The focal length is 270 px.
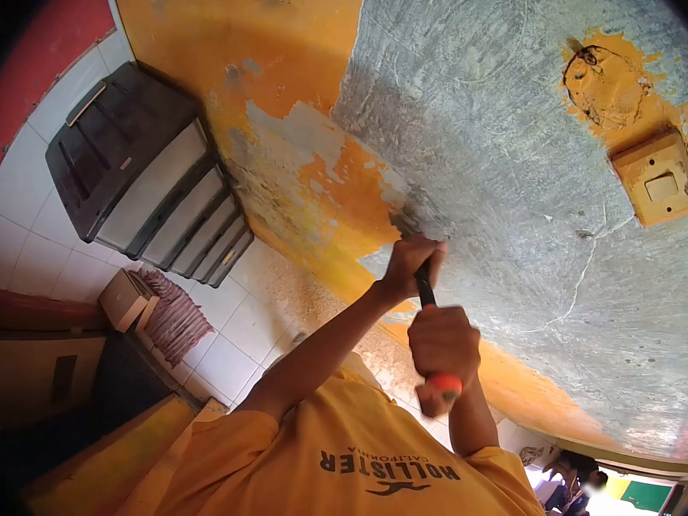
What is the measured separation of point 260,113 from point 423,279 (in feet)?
1.324

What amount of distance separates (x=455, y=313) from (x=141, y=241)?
0.744 m

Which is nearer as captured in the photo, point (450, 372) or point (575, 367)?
point (450, 372)

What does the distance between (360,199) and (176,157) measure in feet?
1.525

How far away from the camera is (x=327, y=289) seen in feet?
4.975

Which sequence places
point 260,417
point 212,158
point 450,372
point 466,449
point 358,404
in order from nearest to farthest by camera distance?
point 450,372 → point 260,417 → point 466,449 → point 358,404 → point 212,158

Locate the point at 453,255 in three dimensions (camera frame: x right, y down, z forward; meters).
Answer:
(0.193, -0.005, 0.440)

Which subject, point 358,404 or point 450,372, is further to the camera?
point 358,404

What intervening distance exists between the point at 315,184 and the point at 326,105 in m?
0.241

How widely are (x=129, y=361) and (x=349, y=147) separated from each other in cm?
153.5

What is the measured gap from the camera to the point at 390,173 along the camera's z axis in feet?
1.217

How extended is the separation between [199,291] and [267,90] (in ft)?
4.400

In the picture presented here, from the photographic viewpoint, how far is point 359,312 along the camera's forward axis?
40.8 centimetres

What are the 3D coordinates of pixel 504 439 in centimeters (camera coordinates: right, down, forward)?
(144.8, 164.7, 164.3)

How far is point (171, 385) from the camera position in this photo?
3.906 feet

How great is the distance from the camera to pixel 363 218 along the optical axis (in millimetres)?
548

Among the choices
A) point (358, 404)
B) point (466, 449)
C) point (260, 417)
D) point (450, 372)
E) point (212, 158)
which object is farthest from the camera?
point (212, 158)

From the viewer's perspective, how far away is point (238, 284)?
1.456 m

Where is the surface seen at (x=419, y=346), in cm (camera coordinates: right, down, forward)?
(6.8, 8.0, 22.4)

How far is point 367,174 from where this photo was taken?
0.405 metres

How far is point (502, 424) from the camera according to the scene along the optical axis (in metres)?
1.569

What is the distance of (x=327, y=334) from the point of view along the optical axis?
0.401 metres

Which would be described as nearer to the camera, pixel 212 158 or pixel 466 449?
pixel 466 449
